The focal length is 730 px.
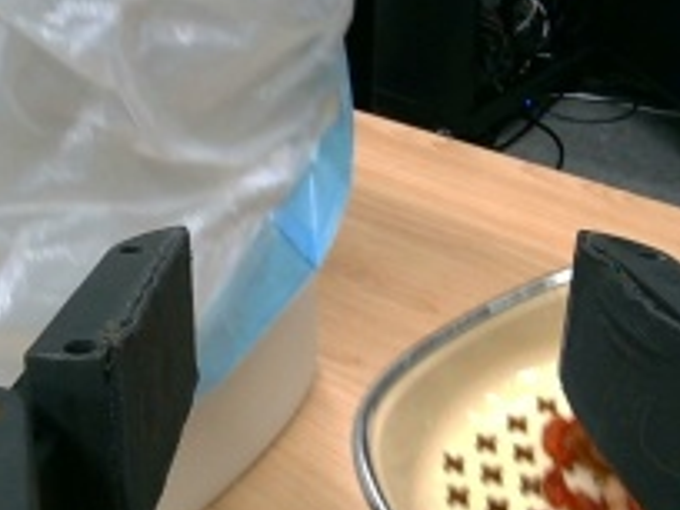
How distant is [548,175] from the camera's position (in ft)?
1.73

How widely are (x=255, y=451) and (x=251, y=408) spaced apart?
2.9cm

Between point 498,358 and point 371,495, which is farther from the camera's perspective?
point 498,358

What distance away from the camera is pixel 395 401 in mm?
204

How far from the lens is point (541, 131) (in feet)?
6.09

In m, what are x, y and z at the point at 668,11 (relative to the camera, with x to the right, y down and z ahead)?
(0.744, -0.552, 1.660)

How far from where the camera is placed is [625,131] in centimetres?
183.2

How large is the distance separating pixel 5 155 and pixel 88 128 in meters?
0.02

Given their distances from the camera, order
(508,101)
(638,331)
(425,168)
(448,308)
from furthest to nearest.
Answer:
1. (508,101)
2. (425,168)
3. (448,308)
4. (638,331)

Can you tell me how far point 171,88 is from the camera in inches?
7.71

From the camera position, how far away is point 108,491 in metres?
0.07

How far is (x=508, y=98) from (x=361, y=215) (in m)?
1.38

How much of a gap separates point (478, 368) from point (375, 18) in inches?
60.07

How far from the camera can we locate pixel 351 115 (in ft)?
0.90

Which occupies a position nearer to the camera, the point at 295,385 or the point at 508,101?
the point at 295,385

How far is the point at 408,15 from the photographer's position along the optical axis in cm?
159.6

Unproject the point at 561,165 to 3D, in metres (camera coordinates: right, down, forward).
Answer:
(0.522, -0.212, 1.725)

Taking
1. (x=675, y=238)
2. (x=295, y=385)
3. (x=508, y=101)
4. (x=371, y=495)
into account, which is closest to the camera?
(x=371, y=495)

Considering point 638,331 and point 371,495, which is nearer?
point 638,331

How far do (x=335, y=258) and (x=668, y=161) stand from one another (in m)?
1.48

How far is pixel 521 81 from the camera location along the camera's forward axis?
181.6 cm

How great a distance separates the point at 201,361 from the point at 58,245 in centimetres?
5.9

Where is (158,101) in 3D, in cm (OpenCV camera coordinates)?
(-4.9, -4.1, 19.4)
